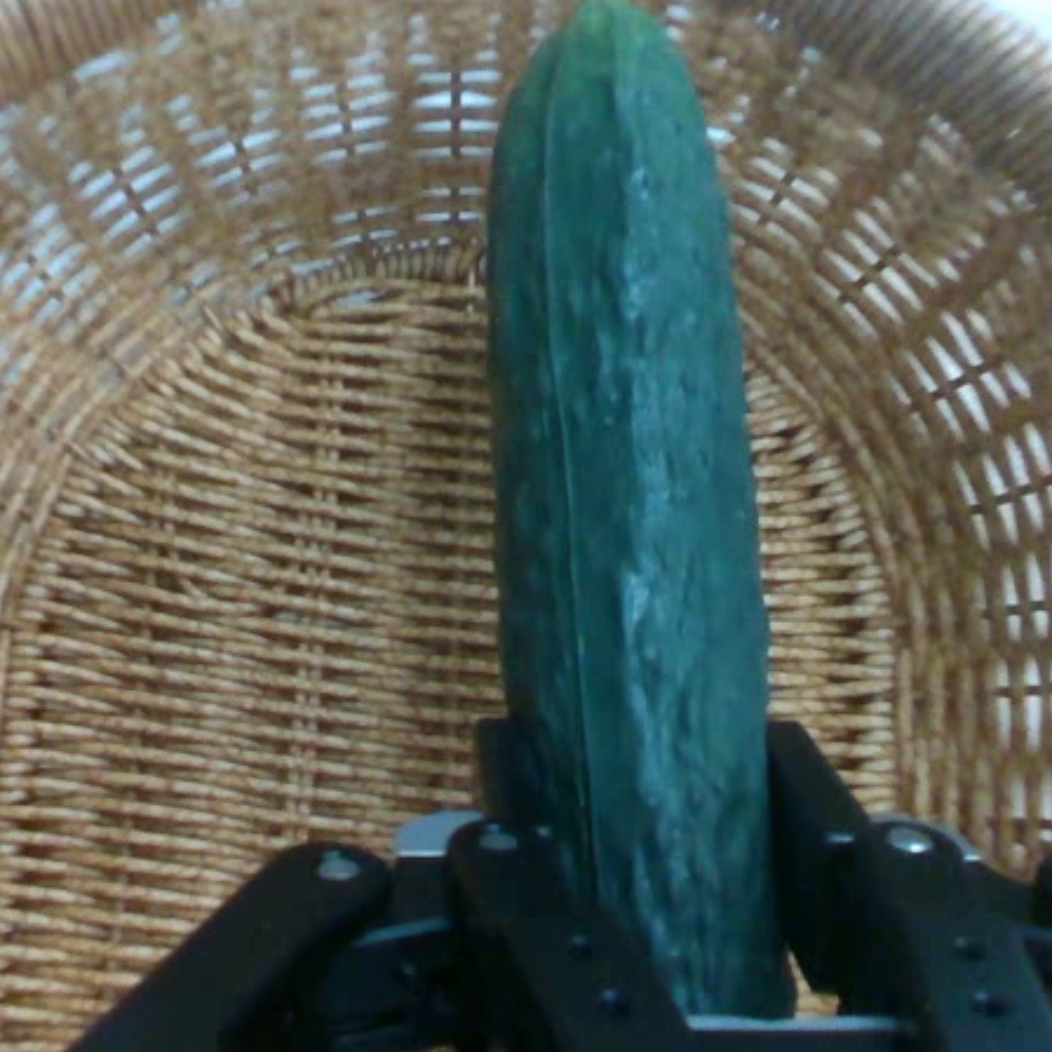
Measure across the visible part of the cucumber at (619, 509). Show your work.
Real size ≈ 3.0 cm
Opposite edges: (498, 518), (753, 501)
Apparent size = √((753 - 498)² + (518 - 501)²) = 256 px
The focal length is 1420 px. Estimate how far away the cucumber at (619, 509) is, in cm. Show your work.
Distance = focal length × real size / apparent size = 1420 × 3.0 / 256 = 16.6 cm
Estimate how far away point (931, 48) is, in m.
0.230
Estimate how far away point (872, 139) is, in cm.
24.7
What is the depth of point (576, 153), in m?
0.168
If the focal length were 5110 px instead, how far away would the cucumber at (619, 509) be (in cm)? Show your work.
Distance = focal length × real size / apparent size = 5110 × 3.0 / 256 = 59.9 cm
